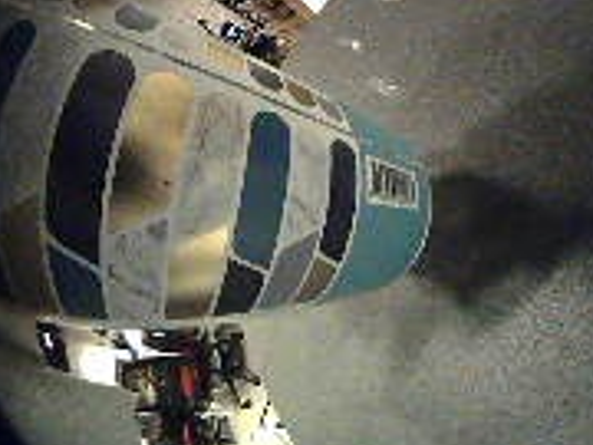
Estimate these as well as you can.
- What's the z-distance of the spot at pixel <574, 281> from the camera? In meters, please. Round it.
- I'd say 0.06 m.
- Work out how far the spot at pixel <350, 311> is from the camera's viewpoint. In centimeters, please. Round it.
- The spot at pixel <350, 311> sits about 16 cm away.
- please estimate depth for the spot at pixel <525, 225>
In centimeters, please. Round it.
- Depth: 8 cm.
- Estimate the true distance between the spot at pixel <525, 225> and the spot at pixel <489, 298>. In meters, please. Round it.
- I get 0.04 m.
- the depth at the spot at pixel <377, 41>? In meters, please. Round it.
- The spot at pixel <377, 41> sits about 0.17 m away.
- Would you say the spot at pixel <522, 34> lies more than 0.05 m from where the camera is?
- Yes.
